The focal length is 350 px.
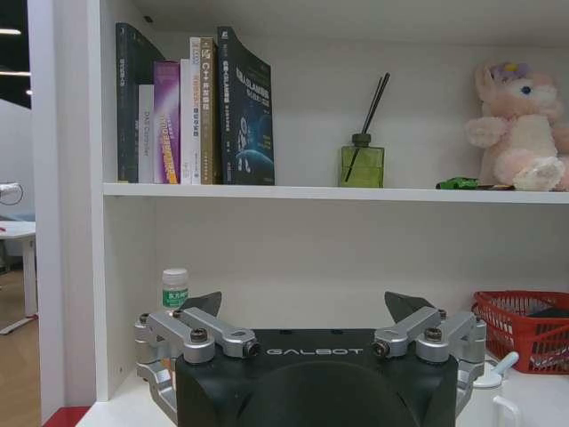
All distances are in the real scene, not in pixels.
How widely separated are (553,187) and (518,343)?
294 mm

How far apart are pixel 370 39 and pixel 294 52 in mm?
163

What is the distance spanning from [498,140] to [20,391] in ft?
7.945

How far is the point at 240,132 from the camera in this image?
0.600 metres

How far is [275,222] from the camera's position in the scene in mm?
773

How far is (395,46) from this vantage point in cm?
74.8

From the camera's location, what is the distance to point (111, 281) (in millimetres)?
553

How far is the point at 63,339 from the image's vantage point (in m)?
0.775

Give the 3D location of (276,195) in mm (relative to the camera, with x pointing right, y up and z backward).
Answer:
(-10, 25, -378)

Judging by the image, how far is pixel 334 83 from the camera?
2.462 feet

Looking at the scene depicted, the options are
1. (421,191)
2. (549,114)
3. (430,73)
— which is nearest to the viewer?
(421,191)

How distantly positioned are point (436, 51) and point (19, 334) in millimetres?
3126

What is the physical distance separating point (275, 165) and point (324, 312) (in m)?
0.347

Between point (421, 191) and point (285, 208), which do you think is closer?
point (421, 191)

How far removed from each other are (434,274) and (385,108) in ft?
1.273

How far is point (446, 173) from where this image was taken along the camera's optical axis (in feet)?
2.502

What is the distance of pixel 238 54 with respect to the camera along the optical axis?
1.971 ft

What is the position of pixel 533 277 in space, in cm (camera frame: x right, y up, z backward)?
(57.9, -13.6, -81.0)

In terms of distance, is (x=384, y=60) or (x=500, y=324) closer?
(x=500, y=324)

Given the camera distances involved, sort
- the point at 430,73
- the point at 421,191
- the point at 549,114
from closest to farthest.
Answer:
the point at 421,191 < the point at 549,114 < the point at 430,73

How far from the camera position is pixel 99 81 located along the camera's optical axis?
50.7 cm

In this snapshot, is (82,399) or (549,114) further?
(82,399)

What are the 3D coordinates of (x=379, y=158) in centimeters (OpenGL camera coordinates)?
(19.5, 12.4, -73.0)
